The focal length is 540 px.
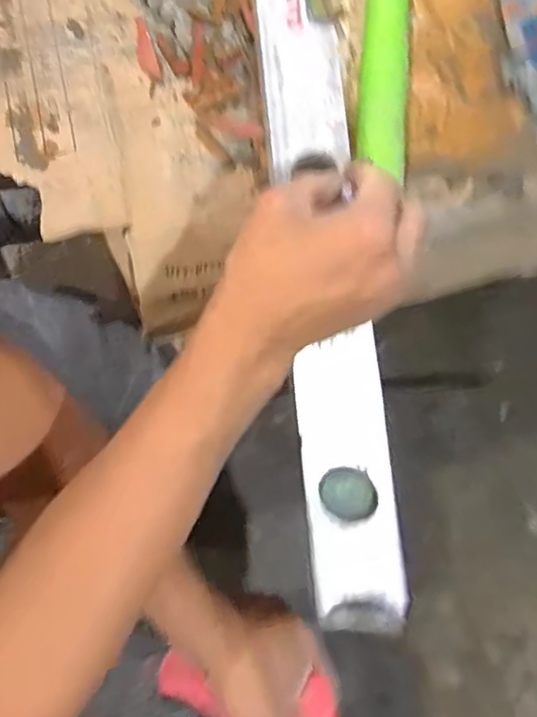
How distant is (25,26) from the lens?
1.023 ft

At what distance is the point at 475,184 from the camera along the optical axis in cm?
41.1

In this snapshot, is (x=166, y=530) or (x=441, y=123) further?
(x=441, y=123)

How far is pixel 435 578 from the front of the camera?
778mm

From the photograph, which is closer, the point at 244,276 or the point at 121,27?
the point at 244,276

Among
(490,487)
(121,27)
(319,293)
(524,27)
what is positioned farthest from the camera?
(490,487)

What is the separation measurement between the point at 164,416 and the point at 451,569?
1.865 ft

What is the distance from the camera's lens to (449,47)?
382 mm

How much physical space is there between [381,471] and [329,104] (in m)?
0.240

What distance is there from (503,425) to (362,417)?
44.9cm

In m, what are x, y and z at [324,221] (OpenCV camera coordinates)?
(0.029, -0.077, 0.296)

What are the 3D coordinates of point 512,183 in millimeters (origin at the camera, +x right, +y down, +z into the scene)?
(170, -133, 418)

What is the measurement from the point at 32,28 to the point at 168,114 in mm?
121

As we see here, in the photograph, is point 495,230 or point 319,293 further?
point 495,230

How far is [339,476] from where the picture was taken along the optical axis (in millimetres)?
399

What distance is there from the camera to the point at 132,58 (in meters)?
0.342

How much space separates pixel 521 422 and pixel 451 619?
0.232 metres

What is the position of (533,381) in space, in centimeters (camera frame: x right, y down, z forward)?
(30.4, -0.1, 79.9)

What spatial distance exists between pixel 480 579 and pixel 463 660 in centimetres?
7.9

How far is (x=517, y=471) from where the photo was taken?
810 mm

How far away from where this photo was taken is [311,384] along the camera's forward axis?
0.386 meters

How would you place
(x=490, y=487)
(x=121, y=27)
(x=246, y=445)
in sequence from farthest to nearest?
(x=490, y=487) > (x=246, y=445) > (x=121, y=27)

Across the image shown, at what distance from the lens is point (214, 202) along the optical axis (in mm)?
366
